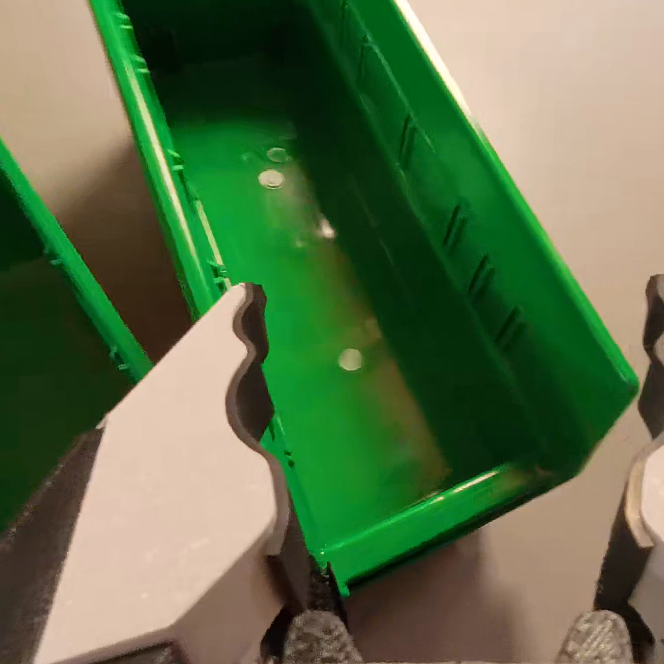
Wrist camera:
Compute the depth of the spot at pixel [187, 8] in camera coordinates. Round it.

Maybe 30 cm.

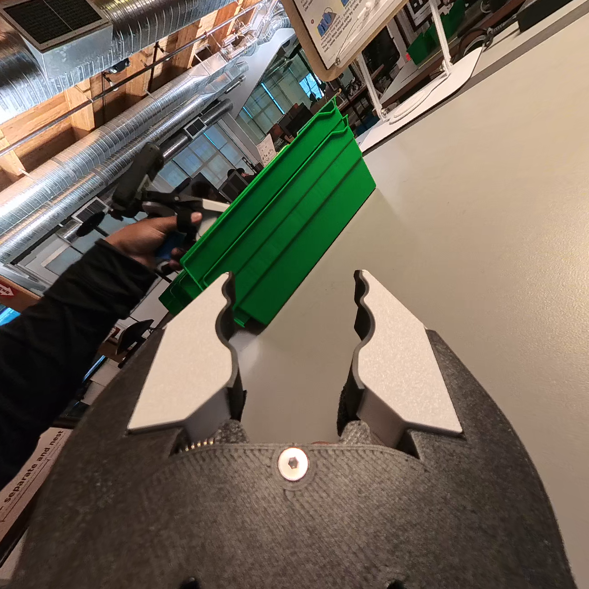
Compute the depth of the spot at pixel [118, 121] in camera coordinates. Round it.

Maybe 421 cm.

